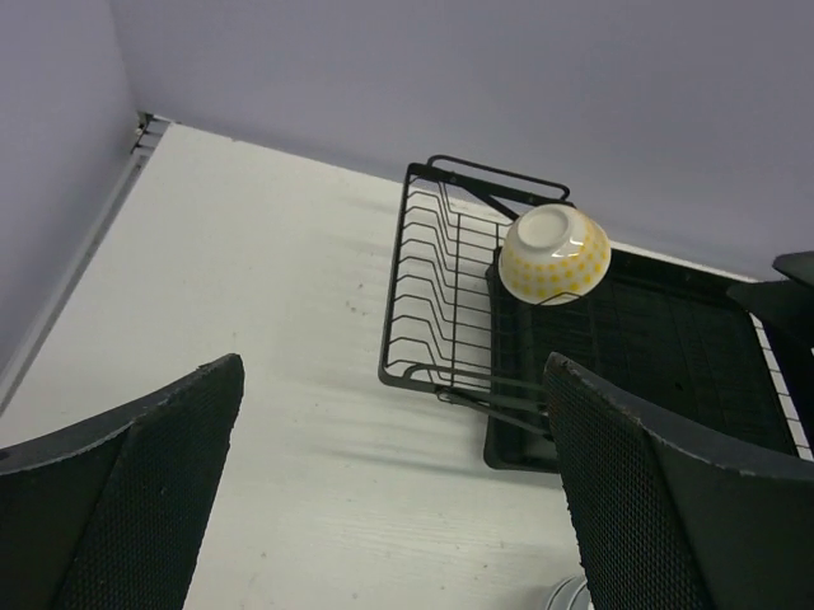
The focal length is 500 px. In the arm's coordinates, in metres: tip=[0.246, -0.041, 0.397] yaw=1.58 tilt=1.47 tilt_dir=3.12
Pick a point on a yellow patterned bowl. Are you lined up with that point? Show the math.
Yellow patterned bowl: pixel (555, 257)
Going straight down, the gripper lands at: (297, 575)
Error right in the image: about 0.204 m
Error up in the image: about 0.259 m
Image right, in the arm's axes = (cos(yaw), sin(yaw)) = (cos(1.58), sin(1.58)) = (-0.009, 1.000)
Image up, in the arm's axes = (-sin(yaw), cos(yaw)) = (-1.000, -0.009)
Move = error right * image right + error up * image up = 0.204 * (-0.009, 1.000) + 0.259 * (-1.000, -0.009) = (-0.261, 0.202) m
Goal = tip + move = (0.246, -0.041) + (-0.261, 0.202) = (-0.015, 0.161) m
Distance to move = sqrt((-0.261)^2 + 0.202^2) = 0.330 m
Lined up (within 0.02 m)? 0.330 >= 0.02, so no
